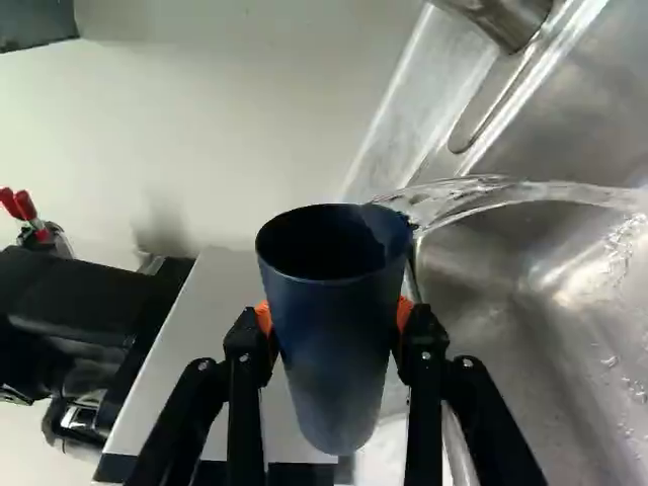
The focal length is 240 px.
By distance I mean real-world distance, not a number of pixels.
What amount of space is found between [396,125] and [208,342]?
450mm

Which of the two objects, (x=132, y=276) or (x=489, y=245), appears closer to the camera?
(x=489, y=245)

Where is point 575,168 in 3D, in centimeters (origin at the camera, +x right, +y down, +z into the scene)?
(27.8, -9.6, 27.0)

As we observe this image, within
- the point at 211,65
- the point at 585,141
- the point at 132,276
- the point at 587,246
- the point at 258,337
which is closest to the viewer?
the point at 258,337

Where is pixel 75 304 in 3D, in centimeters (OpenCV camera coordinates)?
(-41.1, 8.3, 37.8)

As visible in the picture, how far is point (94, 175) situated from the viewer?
1.521ft

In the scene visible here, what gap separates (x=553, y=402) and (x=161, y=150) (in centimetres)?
67.5

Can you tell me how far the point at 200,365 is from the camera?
0.390 ft

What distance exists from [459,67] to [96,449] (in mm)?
756

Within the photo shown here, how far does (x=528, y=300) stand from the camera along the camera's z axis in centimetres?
34.5

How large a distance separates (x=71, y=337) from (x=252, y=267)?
29.3 cm

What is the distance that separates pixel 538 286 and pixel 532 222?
3.82 inches

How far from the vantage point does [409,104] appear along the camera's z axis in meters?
0.354

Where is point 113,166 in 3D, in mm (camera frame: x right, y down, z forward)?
(-413, -162, 451)

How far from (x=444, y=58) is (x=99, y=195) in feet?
2.208

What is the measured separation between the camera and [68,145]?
16.54 inches

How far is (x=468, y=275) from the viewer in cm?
34.8

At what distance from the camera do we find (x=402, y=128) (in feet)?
1.233

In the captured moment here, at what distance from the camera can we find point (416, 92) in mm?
343

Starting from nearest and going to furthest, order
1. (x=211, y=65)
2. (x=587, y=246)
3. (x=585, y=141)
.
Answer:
(x=585, y=141), (x=587, y=246), (x=211, y=65)

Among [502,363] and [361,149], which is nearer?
[502,363]

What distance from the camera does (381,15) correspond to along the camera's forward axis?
30.6cm

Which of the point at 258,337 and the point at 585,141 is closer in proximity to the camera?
the point at 258,337
